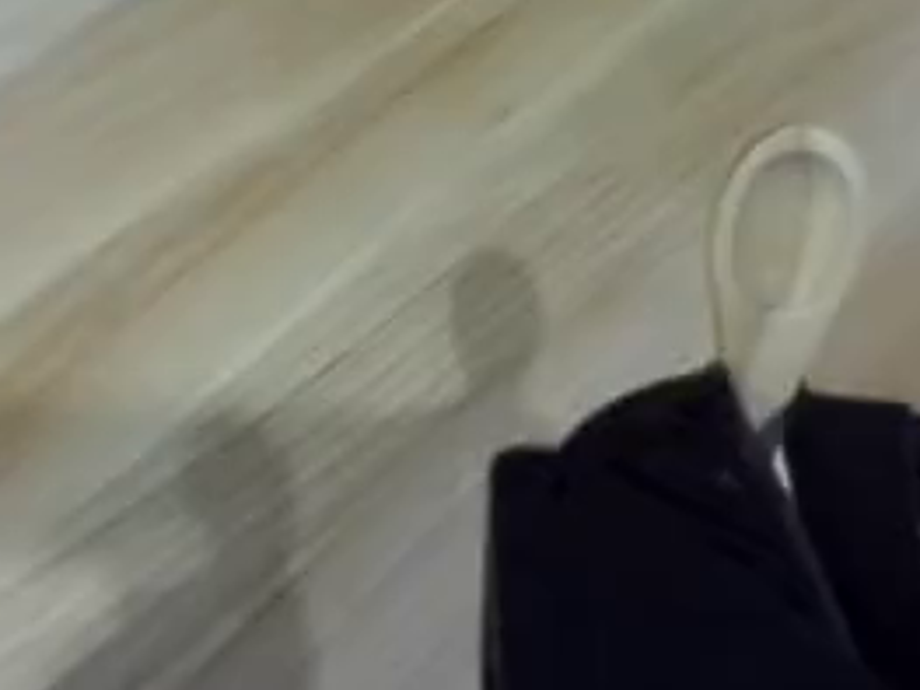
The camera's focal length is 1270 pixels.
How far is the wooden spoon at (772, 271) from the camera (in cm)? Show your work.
True size ≈ 2.2 cm
Edge pixels: (709, 242), (840, 302)
Apparent size = √((840 - 709)² + (302 - 242)²) = 144 px
Depth = focal length · true size / apparent size = 1270 · 2.2 / 144 = 19.4 cm
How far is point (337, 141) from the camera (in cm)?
33.8
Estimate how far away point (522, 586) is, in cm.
14.6
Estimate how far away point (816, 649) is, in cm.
13.4
